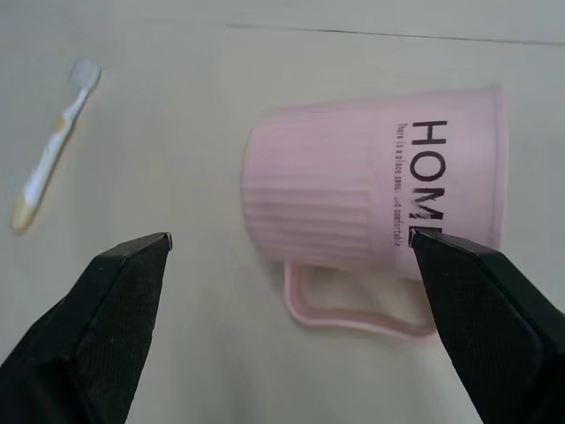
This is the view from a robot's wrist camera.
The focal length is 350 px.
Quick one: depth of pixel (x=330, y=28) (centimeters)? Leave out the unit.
25.1
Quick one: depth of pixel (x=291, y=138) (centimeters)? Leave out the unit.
14.4
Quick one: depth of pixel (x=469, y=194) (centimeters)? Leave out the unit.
10.9
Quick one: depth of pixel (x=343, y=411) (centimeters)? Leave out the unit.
16.3
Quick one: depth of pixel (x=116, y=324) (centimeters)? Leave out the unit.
6.8
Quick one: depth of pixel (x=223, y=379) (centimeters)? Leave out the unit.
19.1
